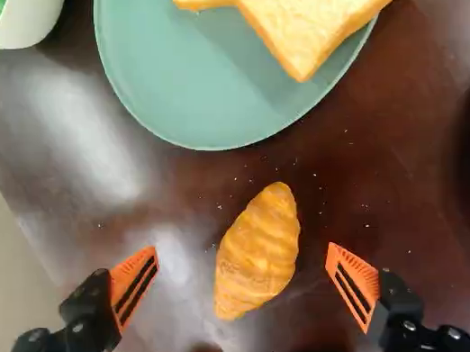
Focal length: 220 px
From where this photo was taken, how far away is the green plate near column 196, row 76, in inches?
7.8 inches
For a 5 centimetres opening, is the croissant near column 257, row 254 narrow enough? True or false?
false
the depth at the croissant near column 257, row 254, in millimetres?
170 millimetres
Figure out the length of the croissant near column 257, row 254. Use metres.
0.106 metres
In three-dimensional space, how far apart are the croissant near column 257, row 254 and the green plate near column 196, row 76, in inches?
6.6 inches
